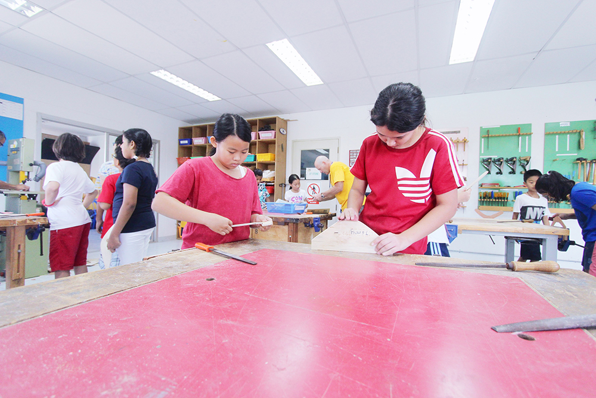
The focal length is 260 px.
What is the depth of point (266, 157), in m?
4.938
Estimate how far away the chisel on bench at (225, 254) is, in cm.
95.8
